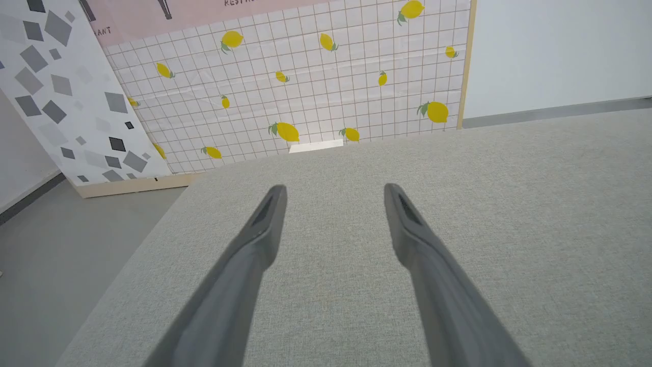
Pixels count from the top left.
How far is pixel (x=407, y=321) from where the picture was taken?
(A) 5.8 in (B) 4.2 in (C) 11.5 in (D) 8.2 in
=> D
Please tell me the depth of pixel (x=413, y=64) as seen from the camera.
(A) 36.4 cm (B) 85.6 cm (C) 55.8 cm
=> B
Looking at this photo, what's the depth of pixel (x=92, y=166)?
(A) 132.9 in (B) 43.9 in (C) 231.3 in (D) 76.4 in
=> B
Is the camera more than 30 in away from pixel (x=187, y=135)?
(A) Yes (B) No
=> A
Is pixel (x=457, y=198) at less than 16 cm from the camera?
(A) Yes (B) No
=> B
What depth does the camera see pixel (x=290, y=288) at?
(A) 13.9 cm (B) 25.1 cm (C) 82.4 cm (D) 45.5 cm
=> B
